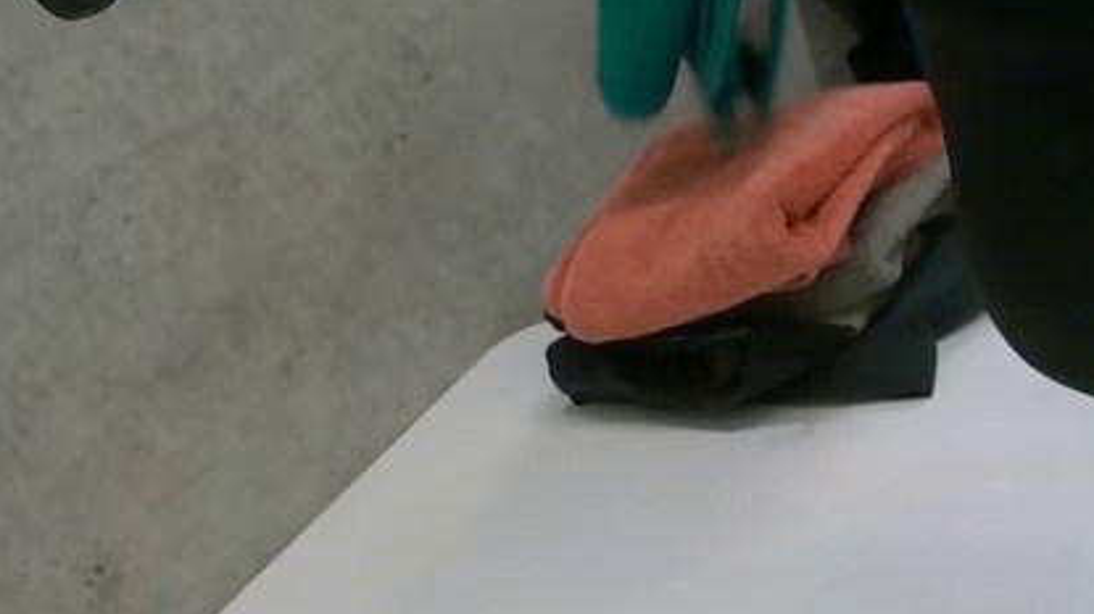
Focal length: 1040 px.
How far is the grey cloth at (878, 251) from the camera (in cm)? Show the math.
Actual size ≈ 3.8 cm
Opposite edges: (852, 225), (901, 273)
Apparent size = √((901 - 852)² + (273 - 225)²) = 69 px
Depth = focal length · actual size / apparent size = 1040 · 3.8 / 69 = 57.3 cm
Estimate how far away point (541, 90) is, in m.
1.11
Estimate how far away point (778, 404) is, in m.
0.59
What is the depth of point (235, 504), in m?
0.74
